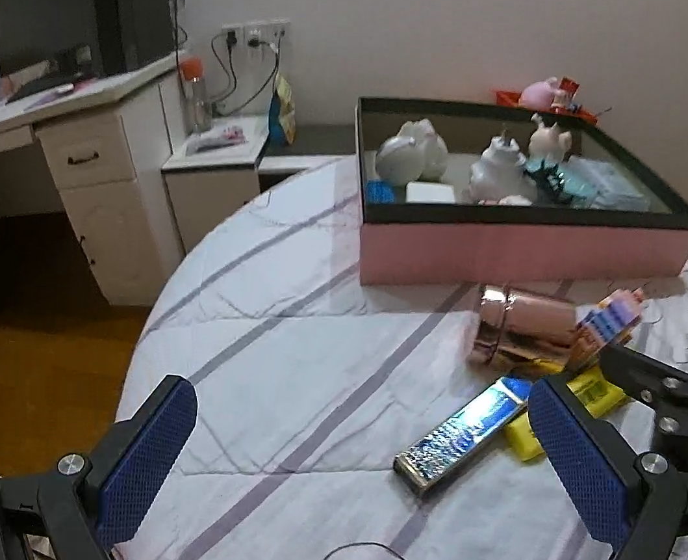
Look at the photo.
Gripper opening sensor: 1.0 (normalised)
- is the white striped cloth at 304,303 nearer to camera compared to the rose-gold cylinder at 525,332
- Nope
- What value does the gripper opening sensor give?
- 1.0 (normalised)
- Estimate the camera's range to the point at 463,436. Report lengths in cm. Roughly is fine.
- 16 cm
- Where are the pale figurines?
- They are inside the large open box on the table.
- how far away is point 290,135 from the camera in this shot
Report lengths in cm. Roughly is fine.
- 121 cm
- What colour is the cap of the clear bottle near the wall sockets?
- Orange-red.
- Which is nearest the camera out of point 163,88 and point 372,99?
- Point 372,99
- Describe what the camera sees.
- A table covered with a white striped cloth holds a large open box with pale figurines and other small things in it. In front of the box lie a shiny cylinder and some smaller packages, with two dark gripper fingers at the bottom of the view. Behind the table are a light-coloured desk with a drawer and a wall with plugged-in cables.
